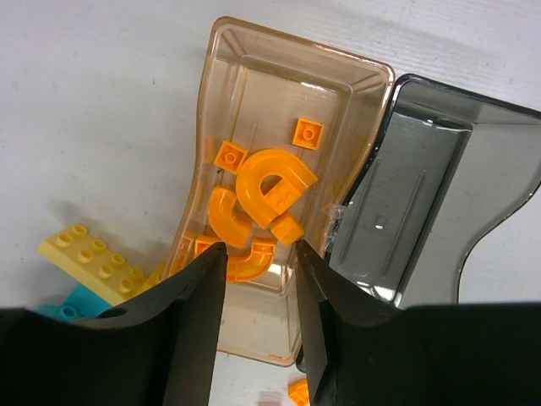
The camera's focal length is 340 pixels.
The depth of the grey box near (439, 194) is 21.9 centimeters.
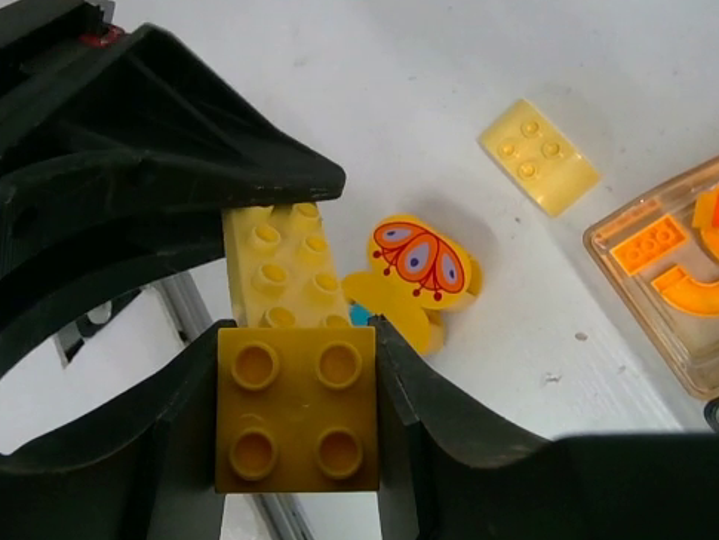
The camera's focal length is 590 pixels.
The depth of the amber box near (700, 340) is 28.9 centimeters.
